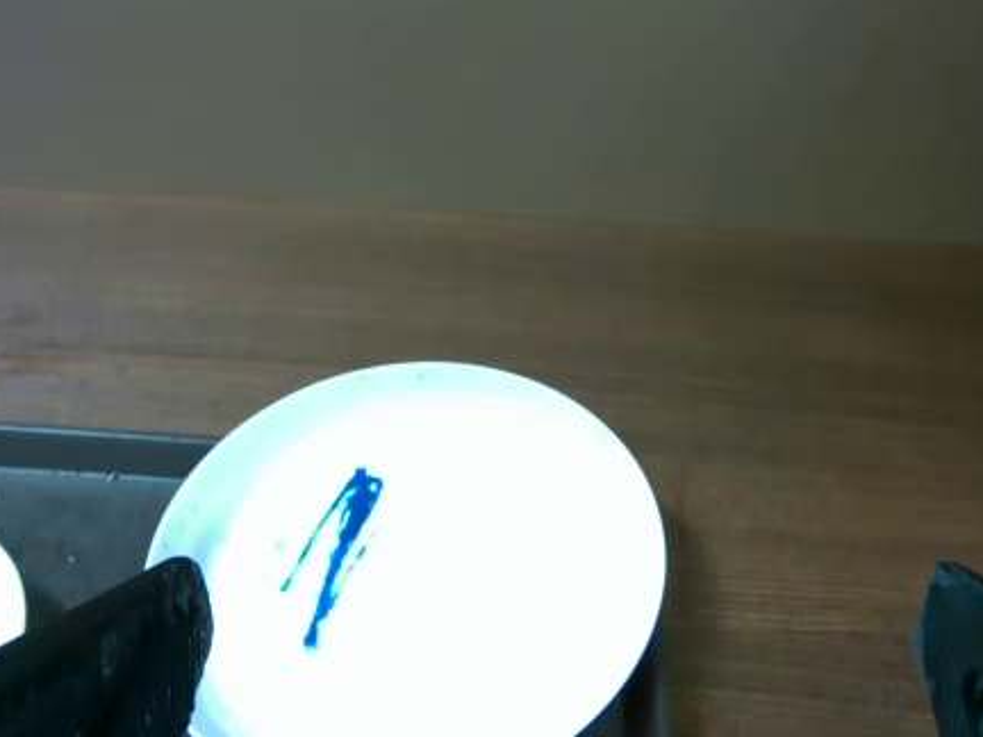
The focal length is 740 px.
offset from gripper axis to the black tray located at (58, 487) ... 22.2 centimeters to the left, 12.6 centimeters down
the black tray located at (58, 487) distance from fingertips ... 31.7 centimeters
